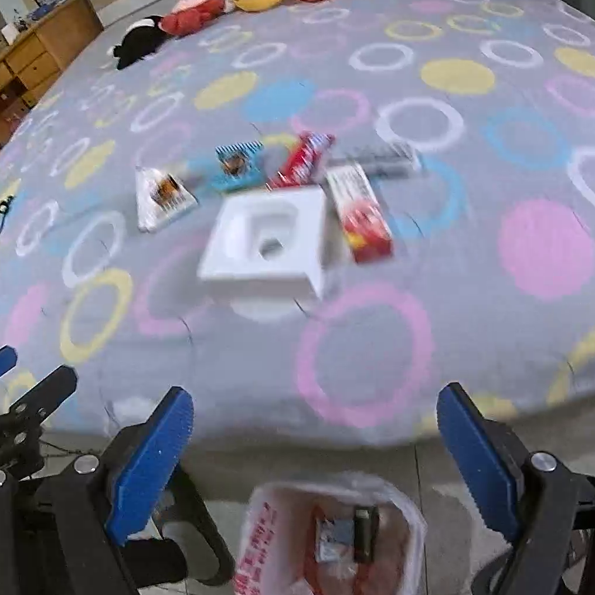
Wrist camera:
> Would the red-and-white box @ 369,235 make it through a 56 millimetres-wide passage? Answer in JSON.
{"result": true}
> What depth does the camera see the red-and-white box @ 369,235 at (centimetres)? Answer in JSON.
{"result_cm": 27.1}
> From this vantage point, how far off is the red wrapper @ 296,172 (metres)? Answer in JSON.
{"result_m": 0.325}
